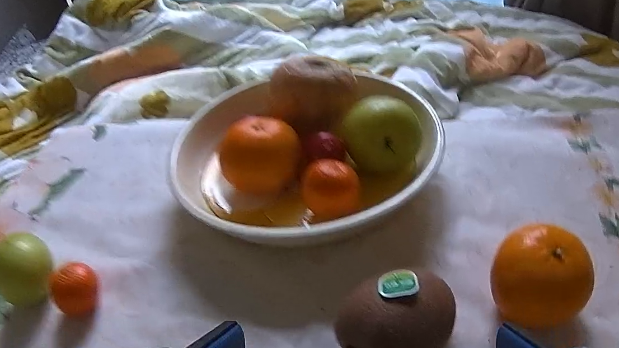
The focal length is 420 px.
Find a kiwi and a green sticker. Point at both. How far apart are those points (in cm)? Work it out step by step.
Kiwi: at (384, 334), depth ≈ 17.6 cm
Green sticker: at (400, 283), depth ≈ 18.7 cm
Offset in the image plane ≈ 2.2 cm
Depth offset = 18.7 - 17.6 = 1.1 cm
Distance = sqrt(offset in the image plane^2 + depth offset^2) = sqrt(2.2^2 + 1.1^2) = 2.5 cm
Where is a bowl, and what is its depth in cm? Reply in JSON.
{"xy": [195, 147], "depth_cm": 29.7}
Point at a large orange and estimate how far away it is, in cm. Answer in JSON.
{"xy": [543, 271], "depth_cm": 18.7}
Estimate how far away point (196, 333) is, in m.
0.215
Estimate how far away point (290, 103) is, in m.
0.281
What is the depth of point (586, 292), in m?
0.189
